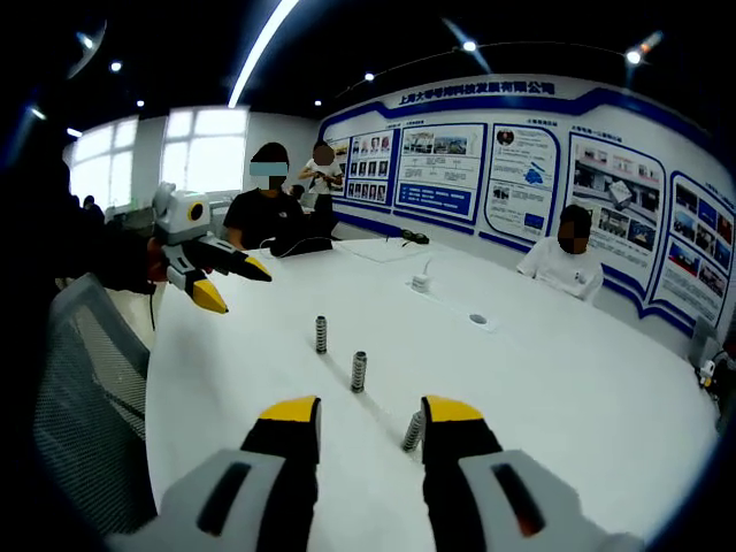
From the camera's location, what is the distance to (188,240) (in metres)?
0.251

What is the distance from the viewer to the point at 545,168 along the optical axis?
149.1 centimetres

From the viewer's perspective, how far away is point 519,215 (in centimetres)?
182.0

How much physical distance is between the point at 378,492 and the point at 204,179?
4.969 meters

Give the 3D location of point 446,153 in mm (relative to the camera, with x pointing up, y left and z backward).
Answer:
(1411, -800, -2255)

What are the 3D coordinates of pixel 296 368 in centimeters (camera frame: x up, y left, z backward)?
(-11.2, 10.2, -29.8)

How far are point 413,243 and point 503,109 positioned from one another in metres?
1.867

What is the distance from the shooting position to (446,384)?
29.7cm

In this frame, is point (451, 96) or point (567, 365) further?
point (451, 96)

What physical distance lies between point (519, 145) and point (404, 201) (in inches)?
63.09

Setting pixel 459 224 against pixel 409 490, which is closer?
pixel 409 490

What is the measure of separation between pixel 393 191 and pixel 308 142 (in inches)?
108.49

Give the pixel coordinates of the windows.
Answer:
[196, 144]

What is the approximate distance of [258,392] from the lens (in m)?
0.246

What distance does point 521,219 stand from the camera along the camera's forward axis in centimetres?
181.1

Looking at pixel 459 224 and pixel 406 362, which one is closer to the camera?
pixel 406 362

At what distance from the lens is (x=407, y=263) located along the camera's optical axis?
802 mm

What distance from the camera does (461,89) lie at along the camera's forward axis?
186.1 cm
